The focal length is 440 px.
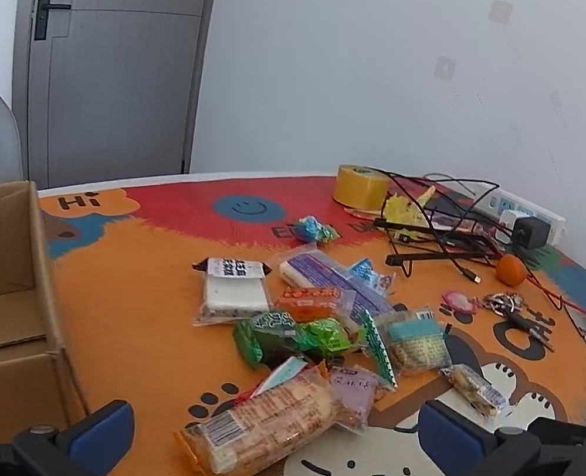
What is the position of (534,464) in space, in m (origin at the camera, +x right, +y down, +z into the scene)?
(0.054, 0.048, 0.076)

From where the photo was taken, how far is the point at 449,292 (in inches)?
18.35

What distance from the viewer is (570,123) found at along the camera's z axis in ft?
2.316

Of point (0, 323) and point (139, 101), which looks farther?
point (139, 101)

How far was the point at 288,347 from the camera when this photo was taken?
11.71 inches

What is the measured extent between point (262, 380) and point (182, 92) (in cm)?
195.0

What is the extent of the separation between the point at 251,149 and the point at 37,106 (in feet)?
3.145

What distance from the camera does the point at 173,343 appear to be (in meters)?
0.311

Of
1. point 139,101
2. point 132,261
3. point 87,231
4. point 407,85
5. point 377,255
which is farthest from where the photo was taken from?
point 139,101

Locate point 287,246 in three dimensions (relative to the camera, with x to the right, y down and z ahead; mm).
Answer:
(-7, 9, 491)

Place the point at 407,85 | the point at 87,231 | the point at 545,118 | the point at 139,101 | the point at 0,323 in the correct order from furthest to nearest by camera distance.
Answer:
1. the point at 139,101
2. the point at 407,85
3. the point at 545,118
4. the point at 87,231
5. the point at 0,323

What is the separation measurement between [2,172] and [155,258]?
2.123 ft

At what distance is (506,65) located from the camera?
80.1cm

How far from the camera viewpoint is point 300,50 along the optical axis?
1.363m

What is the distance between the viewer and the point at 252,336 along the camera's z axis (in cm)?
29.7

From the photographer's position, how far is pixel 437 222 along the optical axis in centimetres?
64.1

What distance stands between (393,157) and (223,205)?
66.3cm

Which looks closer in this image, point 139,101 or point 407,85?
point 407,85

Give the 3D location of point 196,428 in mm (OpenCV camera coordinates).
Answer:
(-55, 107, 226)

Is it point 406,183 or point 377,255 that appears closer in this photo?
point 377,255

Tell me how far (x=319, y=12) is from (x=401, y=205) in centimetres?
94.8

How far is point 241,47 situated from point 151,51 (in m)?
0.458

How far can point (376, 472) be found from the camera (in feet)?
0.783
